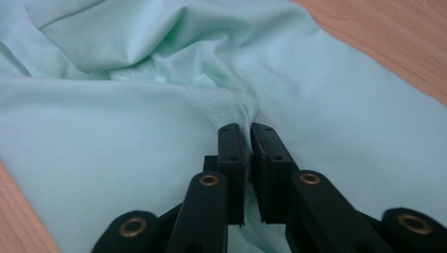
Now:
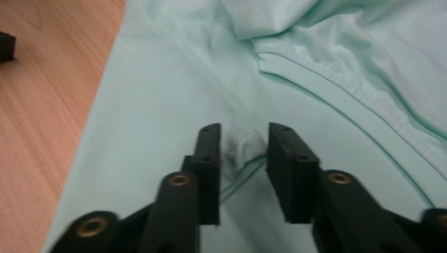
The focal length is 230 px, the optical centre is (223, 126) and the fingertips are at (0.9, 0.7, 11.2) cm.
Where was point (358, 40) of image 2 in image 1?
[217, 70]
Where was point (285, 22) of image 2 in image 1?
[138, 53]
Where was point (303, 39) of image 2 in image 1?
[162, 70]
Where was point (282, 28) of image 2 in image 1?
[135, 60]
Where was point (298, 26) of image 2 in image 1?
[157, 56]
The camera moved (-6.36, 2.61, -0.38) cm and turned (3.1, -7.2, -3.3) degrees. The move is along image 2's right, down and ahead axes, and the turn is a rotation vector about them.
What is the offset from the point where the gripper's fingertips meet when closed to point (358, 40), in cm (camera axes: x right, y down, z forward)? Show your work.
Same point in image 1: (217, 70)
Lens distortion: small
With the camera's turn undone = (217, 70) rotated by (-3.1, 7.2, 3.3) degrees = (249, 83)
Disparity in x = 249 − 358 = -109 px
Pixels from centre = 249 − 223 = 26 px
Depth = (focal length × move right − pixels from centre × move ahead) ÷ disparity = (230 × (-6.36) − 26 × (-0.38)) ÷ (-109) = (-1462.8 − (-9.88)) ÷ (-109) = -1452.92 ÷ (-109) = 13.3 cm
Right of the camera = (x − centre x) × depth ÷ focal length = (358 − 223) × 13.3 ÷ 230 = 7.8 cm
Down from the camera = (y − centre y) × depth ÷ focal length = (40 − 126) × 13.3 ÷ 230 = -5.0 cm
Offset = (right, down, depth) − fingertips = (7.8, -5.0, 13.3) − (0.9, 0.7, 11.2) = (6.9, -5.7, 2.1) cm
Would the fingertips close on that exact spot? no
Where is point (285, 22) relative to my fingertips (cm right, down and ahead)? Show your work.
Same point in image 1: (138, 53)
Lens distortion: small
With the camera's turn undone = (138, 53) rotated by (-3.1, 7.2, 3.3) degrees = (174, 65)
Disparity in x = 174 − 285 = -111 px
Pixels from centre = 174 − 223 = -49 px
Depth = (focal length × move right − pixels from centre × move ahead) ÷ disparity = (230 × (-6.36) − (-49) × (-0.38)) ÷ (-111) = (-1462.8 − 18.62) ÷ (-111) = -1481.42 ÷ (-111) = 13.3 cm
Right of the camera = (x − centre x) × depth ÷ focal length = (285 − 223) × 13.3 ÷ 230 = 3.6 cm
Down from the camera = (y − centre y) × depth ÷ focal length = (22 − 126) × 13.3 ÷ 230 = -6.0 cm
Offset = (right, down, depth) − fingertips = (3.6, -6.0, 13.3) − (0.9, 0.7, 11.2) = (2.7, -6.7, 2.1) cm
Would the fingertips close on that exact spot? no
